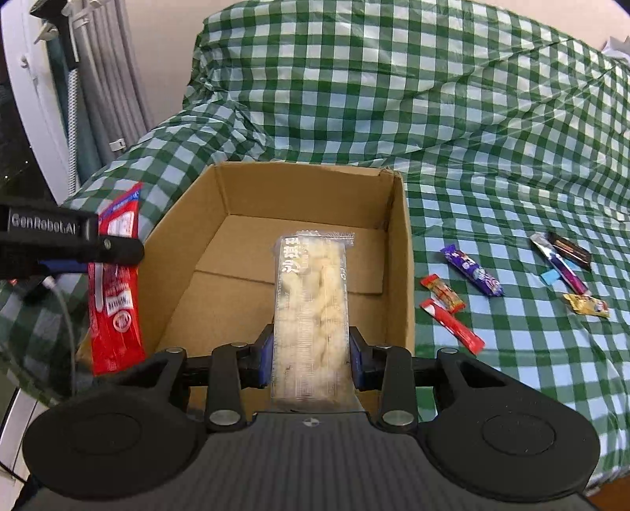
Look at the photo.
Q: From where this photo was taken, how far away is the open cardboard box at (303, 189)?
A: Its depth is about 42.3 centimetres.
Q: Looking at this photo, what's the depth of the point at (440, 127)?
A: The camera is 52.2 centimetres from the point at (440, 127).
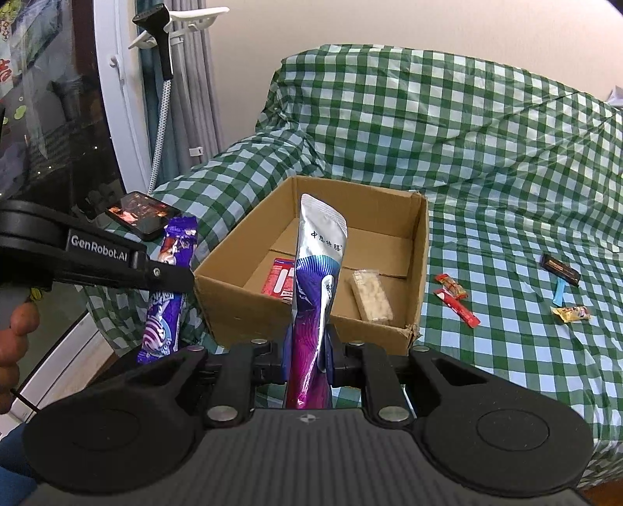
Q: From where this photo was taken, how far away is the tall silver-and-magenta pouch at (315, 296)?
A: Its depth is about 13.5 centimetres.
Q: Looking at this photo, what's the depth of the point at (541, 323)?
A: The camera is 39.4 centimetres from the point at (541, 323).
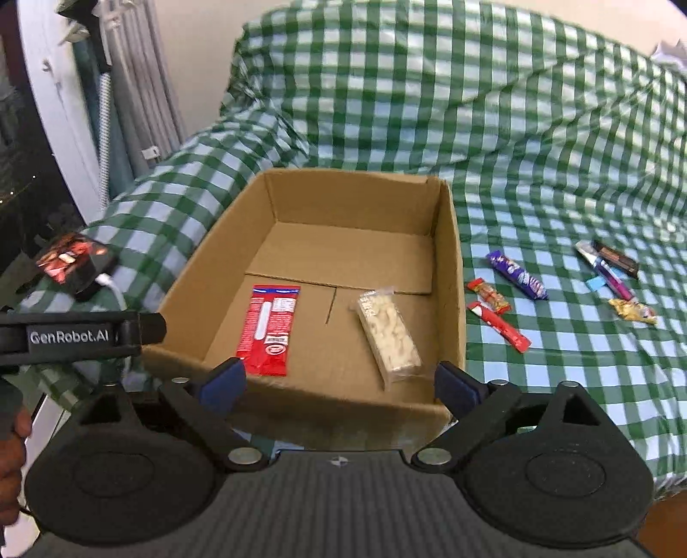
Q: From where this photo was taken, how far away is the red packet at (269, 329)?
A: Its depth is about 36.9 centimetres.
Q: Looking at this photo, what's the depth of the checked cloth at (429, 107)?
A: The camera is 57.6 centimetres from the checked cloth at (429, 107).
